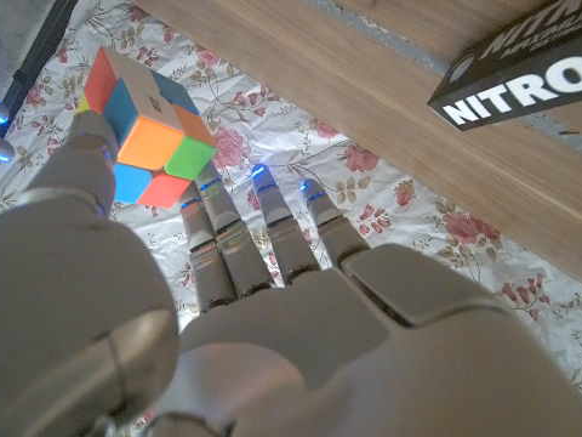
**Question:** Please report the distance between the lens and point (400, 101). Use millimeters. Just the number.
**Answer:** 355

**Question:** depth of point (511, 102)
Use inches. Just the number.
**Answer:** 8.3

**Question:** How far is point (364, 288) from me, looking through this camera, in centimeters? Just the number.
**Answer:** 7.7

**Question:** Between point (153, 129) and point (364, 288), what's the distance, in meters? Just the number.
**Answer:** 0.101

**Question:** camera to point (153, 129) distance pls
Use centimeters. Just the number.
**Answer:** 11.1

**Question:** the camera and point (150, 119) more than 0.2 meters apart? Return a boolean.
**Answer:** false

